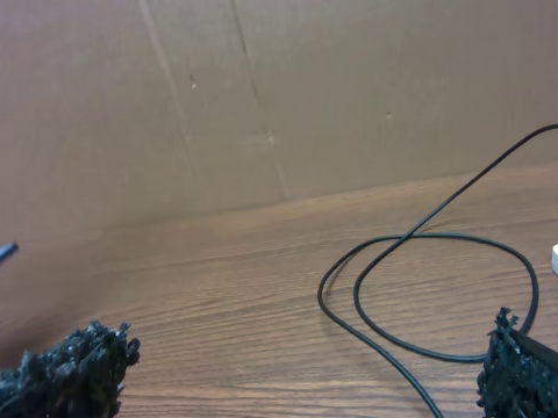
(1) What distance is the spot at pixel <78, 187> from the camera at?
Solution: 74.7 centimeters
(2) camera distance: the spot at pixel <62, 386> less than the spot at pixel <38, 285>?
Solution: yes
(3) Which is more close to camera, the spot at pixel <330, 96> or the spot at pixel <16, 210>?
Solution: the spot at pixel <330, 96>
